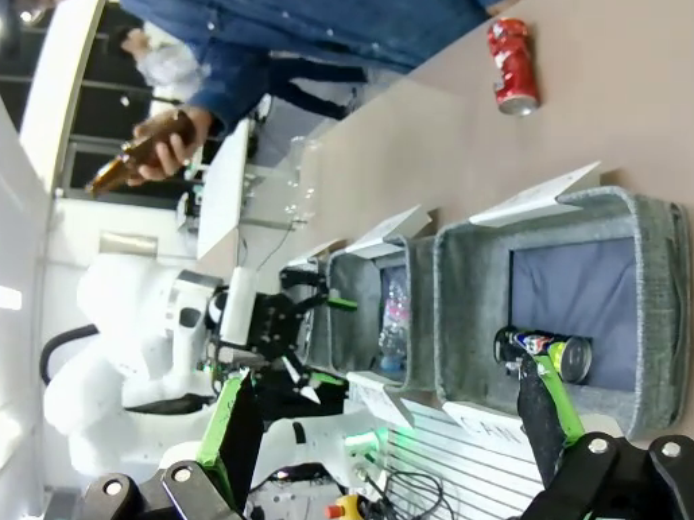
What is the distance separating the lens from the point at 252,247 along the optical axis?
10.028 feet

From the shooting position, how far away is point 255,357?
0.57 meters

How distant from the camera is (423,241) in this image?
669mm

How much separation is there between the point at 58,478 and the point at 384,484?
5.77 metres

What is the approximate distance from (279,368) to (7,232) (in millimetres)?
4330

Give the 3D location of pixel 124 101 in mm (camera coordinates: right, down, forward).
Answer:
(-3023, -2135, 5944)

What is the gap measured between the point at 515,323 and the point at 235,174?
1993 millimetres

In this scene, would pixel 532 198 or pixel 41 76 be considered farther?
pixel 41 76

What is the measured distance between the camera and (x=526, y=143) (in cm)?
60.0

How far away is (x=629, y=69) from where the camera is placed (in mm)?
448

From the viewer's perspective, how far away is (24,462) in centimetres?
403.1

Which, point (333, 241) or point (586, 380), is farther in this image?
point (333, 241)

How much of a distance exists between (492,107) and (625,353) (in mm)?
399

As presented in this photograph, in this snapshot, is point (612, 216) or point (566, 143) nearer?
point (612, 216)

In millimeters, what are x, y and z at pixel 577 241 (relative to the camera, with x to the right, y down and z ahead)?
(255, -21, 502)

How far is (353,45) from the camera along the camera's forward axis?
86.6cm

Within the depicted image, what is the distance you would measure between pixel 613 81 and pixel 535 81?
13.0cm

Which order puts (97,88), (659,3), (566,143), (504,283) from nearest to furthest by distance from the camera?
(659,3) < (566,143) < (504,283) < (97,88)

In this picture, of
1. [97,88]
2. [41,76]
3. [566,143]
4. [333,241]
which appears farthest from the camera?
[97,88]

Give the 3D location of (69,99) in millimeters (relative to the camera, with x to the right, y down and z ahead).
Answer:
(-3642, -2094, 5459)

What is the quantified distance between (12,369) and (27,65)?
3989mm

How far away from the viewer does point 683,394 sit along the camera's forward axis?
1.179 ft

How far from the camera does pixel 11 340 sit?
392.1cm
